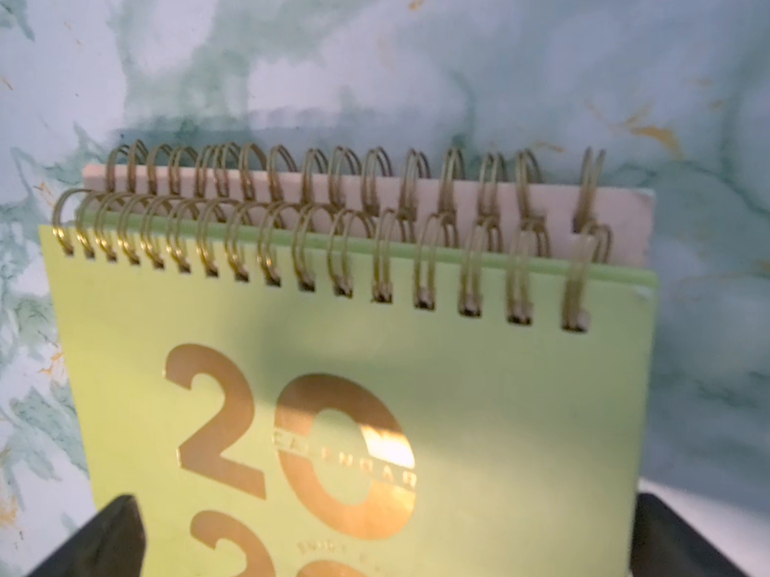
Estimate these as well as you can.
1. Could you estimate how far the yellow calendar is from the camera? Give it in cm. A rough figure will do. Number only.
10
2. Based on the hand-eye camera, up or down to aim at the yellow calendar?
up
